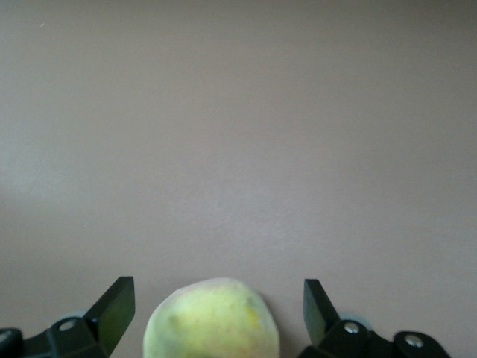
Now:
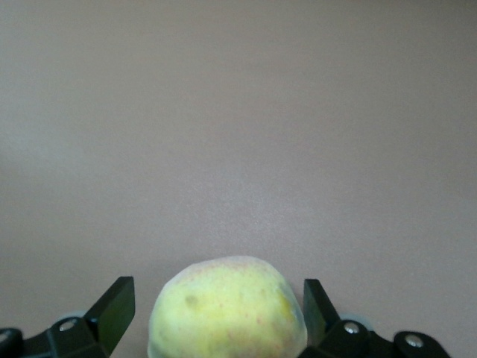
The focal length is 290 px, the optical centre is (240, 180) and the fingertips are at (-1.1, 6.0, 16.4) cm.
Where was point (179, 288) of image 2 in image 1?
[164, 310]
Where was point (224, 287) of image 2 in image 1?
[199, 305]
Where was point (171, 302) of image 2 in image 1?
[158, 322]
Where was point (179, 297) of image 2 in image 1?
[164, 317]
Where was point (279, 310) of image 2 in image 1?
[246, 320]
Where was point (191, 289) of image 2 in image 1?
[173, 310]
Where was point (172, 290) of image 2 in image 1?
[160, 312]
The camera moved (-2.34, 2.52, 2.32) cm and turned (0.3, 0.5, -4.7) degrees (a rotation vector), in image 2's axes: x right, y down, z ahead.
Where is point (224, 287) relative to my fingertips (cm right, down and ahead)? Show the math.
Match in image 1: (199, 305)
Lens distortion: small
Without the rotation = (199, 305) rotated by (-0.3, -0.5, 4.7) degrees = (186, 303)
Disparity in x = 186 − 224 = -38 px
Pixels from centre = 186 − 240 = -54 px
Depth = (focal length × move right − pixels from centre × move ahead) / disparity = (290 × (-2.34) − (-54) × 2.32) / (-38) = (-678.6 − (-125.28)) / (-38) = -553.32 / (-38) = 14.6 cm
Right of the camera = (x − centre x) × depth / focal length = (224 − 240) × 14.6 / 290 = -0.8 cm
Down from the camera = (y − centre y) × depth / focal length = (287 − 180) × 14.6 / 290 = 5.4 cm
From the fingertips = (right, down, depth) − fingertips = (-0.8, 5.4, 14.6) − (-1.1, 6.0, 16.4) = (0.3, -0.6, -1.8) cm
Between the fingers? yes
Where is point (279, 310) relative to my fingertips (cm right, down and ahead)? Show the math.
Match in image 1: (246, 320)
Lens distortion: small
Without the rotation = (246, 320) rotated by (-0.3, -0.5, 4.7) degrees = (232, 322)
Disparity in x = 232 − 279 = -47 px
Pixels from centre = 232 − 240 = -8 px
Depth = (focal length × move right − pixels from centre × move ahead) / disparity = (290 × (-2.34) − (-8) × 2.32) / (-47) = (-678.6 − (-18.56)) / (-47) = -660.04 / (-47) = 14.0 cm
Right of the camera = (x − centre x) × depth / focal length = (279 − 240) × 14.0 / 290 = 1.9 cm
Down from the camera = (y − centre y) × depth / focal length = (310 − 180) × 14.0 / 290 = 6.3 cm
From the fingertips = (right, down, depth) − fingertips = (1.9, 6.3, 14.0) − (-1.1, 6.0, 16.4) = (3.0, 0.3, -2.4) cm
Between the fingers? maybe
